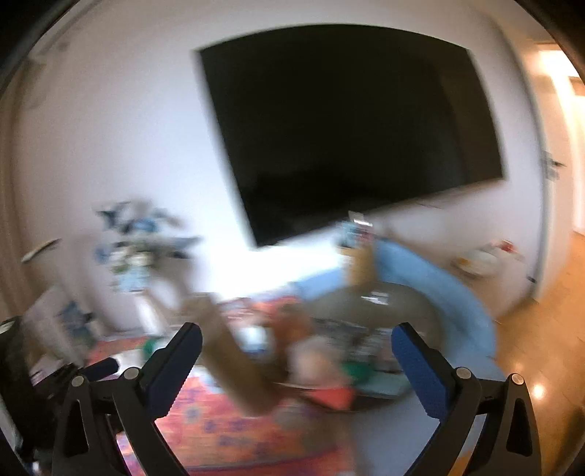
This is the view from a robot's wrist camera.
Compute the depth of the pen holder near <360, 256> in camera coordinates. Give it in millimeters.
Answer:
495 millimeters
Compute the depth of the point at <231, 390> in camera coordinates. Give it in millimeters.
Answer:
260 millimeters
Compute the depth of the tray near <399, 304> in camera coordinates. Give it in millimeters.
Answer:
373 millimeters
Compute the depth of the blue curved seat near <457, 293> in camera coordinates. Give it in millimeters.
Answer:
319 millimeters
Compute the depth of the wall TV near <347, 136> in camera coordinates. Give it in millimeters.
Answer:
459 millimeters
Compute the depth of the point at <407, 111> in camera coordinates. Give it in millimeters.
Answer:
440 millimeters
